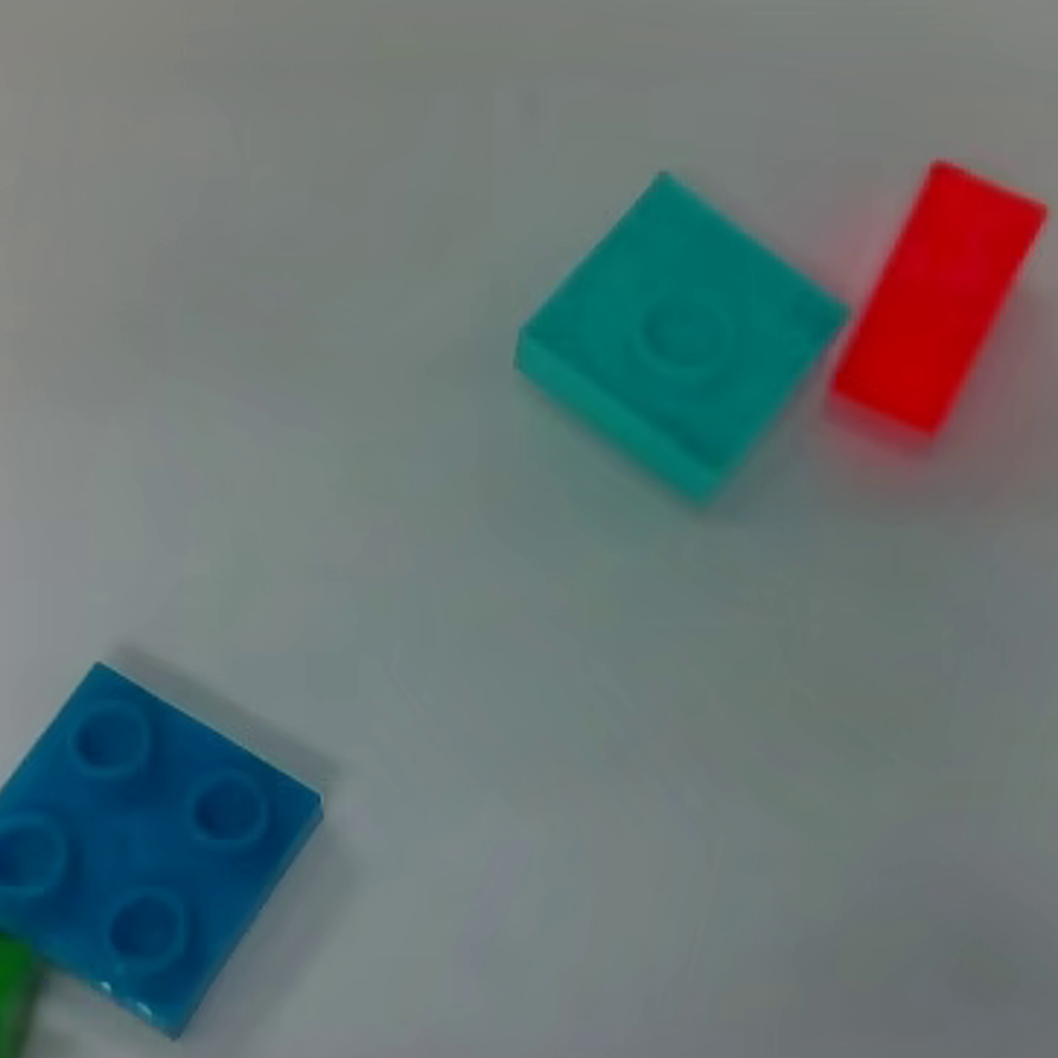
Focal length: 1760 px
Prompt: Whats the length of the red block @ (945,295)
Use centimetres. Round it.
Response: That's around 3 cm.

Prompt: Looking at the teal block @ (683,336), how wide is it, in centimetres? Round it.
Response: That'd be about 3 cm.

Prompt: Is the breadth of the red block @ (945,295) smaller than 3 cm? Write 1 for yes and 0 for no.
Response: 1

